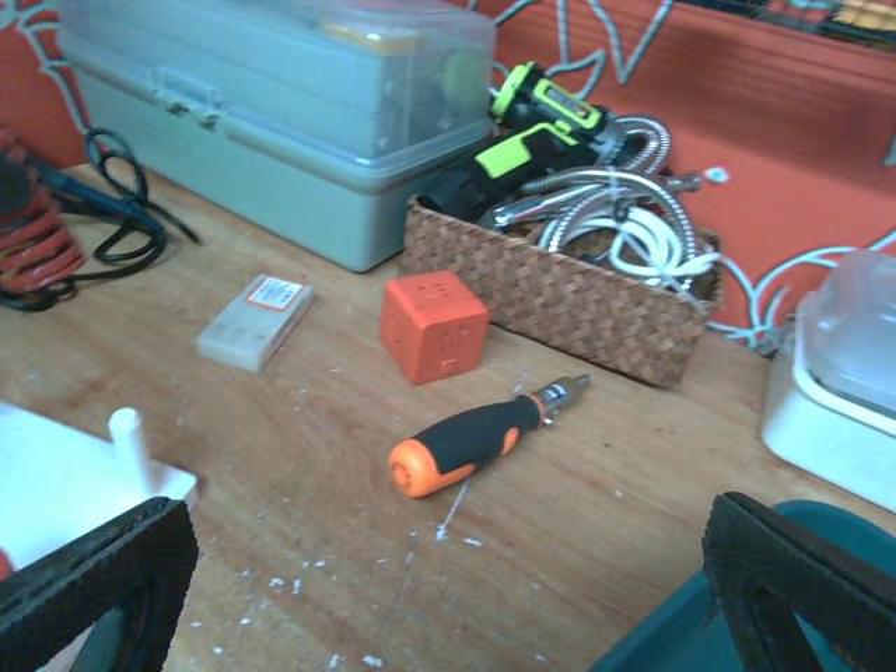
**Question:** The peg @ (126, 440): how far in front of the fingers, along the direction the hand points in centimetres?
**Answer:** 13.0 centimetres forward.

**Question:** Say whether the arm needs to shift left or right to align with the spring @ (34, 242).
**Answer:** Left, as far as I can tell.

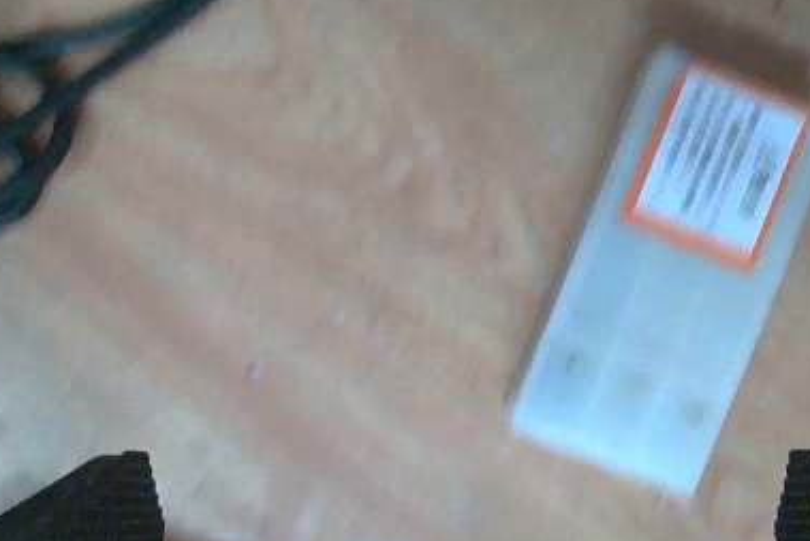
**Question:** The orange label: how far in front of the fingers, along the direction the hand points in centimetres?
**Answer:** 11.0 centimetres forward.

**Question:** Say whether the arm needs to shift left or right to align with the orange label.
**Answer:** Right, as far as I can tell.

